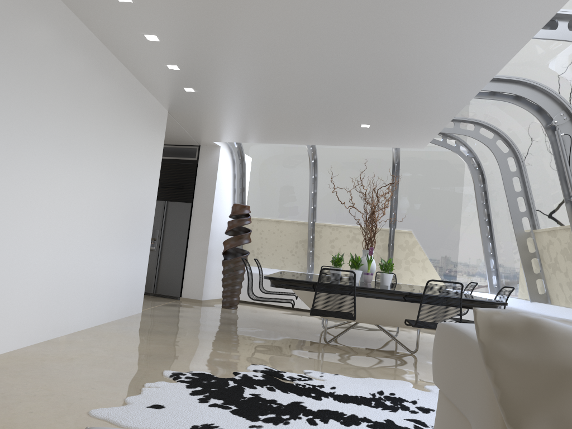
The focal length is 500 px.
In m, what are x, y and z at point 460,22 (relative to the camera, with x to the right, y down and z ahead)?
(1.34, -1.48, 3.80)

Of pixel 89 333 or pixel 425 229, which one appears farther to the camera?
pixel 425 229

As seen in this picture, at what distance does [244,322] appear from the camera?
23.1 ft

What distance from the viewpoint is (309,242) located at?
960cm

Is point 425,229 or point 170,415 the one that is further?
point 425,229

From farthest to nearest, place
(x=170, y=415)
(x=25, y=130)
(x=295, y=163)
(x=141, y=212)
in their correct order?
(x=295, y=163) > (x=141, y=212) > (x=25, y=130) > (x=170, y=415)

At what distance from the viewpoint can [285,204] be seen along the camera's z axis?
9.92 metres

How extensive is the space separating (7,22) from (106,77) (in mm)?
1629

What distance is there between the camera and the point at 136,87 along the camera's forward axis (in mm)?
5927

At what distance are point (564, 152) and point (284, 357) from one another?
3.78 m

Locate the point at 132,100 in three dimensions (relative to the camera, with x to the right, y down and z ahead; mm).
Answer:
(-1817, -1342, 5849)

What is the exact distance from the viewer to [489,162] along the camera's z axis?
8155 millimetres

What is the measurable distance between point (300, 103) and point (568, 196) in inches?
129

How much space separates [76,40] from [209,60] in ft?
4.18

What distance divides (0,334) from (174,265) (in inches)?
213

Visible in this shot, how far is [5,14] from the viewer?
3.47 metres

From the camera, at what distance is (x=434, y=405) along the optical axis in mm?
3618

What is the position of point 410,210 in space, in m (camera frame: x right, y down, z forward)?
(2.30, -0.07, 9.17)

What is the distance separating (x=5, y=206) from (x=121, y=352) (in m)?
1.55

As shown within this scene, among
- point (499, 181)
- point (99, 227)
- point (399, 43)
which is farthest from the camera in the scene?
point (499, 181)

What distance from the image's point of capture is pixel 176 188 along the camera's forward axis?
30.7 ft

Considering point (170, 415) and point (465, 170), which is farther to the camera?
point (465, 170)

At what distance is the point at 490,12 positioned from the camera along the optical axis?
361cm
